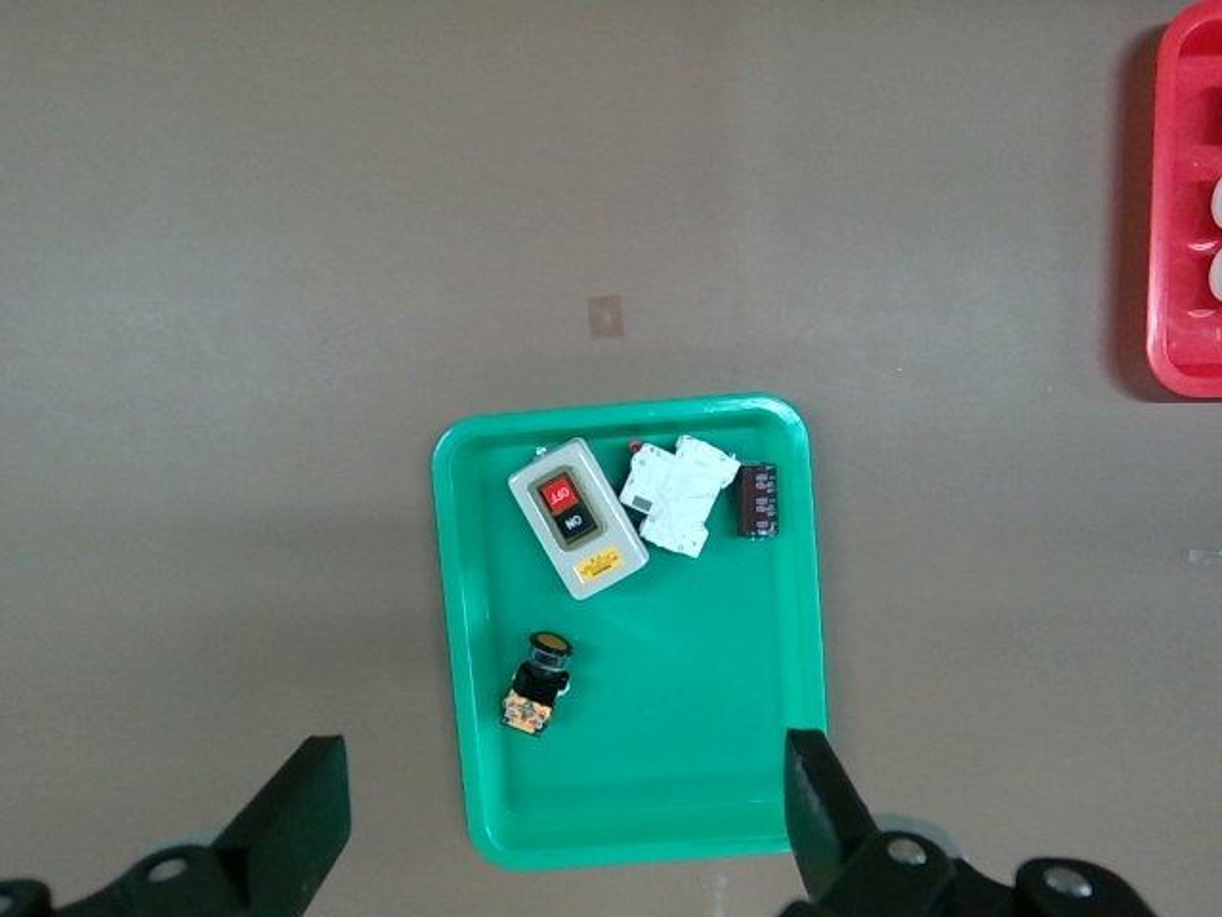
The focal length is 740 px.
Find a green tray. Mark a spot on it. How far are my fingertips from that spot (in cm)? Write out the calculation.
Where the fingertips would meet: at (570, 746), depth ≈ 16.4 cm
Green tray: at (697, 660), depth ≈ 55.0 cm
Ahead = object depth - fingertip depth = 55.0 - 16.4 = 38.6 cm
Right of the fingertips ≈ 7.0 cm
Down from the fingertips ≈ 8.1 cm
Straight-line distance = √(ahead² + right² + down²) = √(38.6² + 7.0² + 8.1²) = 40.1 cm
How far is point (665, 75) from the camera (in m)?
0.520
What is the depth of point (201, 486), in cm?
54.8
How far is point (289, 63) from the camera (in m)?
0.524
